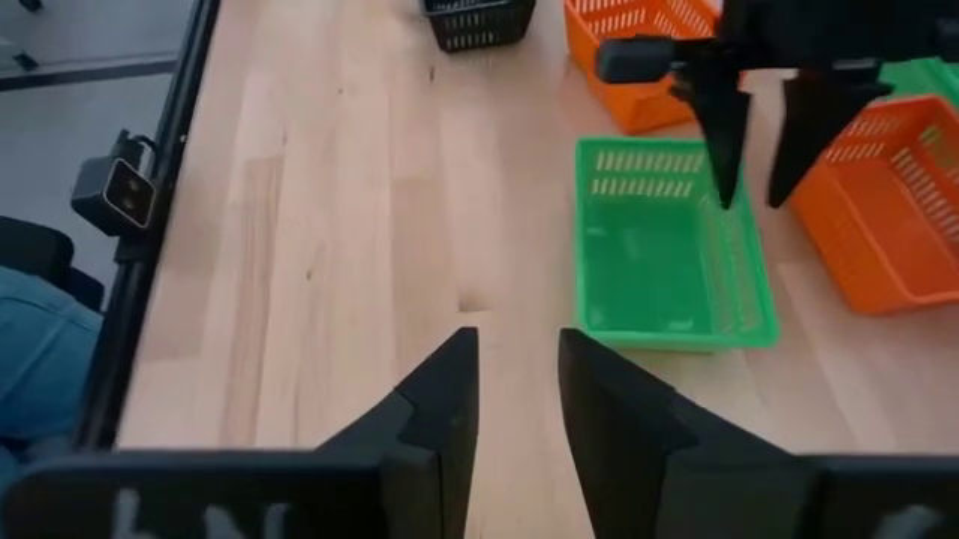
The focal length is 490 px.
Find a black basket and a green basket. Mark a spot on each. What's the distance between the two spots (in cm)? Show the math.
Black basket: at (474, 23), depth ≈ 46.2 cm
Green basket: at (675, 292), depth ≈ 34.9 cm
Difference in the image plane ≈ 29.2 cm
Depth difference = 46.2 - 34.9 = 11.3 cm
Distance = sqrt(difference in the image plane^2 + depth difference^2) = sqrt(29.2^2 + 11.3^2) = 31.3 cm
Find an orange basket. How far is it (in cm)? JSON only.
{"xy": [874, 201], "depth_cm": 37.4}
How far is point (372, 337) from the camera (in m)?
0.347
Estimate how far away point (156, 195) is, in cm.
40.1
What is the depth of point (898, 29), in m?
0.226
